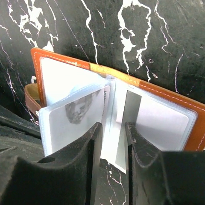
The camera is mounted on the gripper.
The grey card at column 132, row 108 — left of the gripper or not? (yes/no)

no

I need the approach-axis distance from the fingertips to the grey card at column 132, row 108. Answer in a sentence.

In the gripper's forward direction, the gap from the tips to the grey card at column 132, row 108 measures 0.6 centimetres.

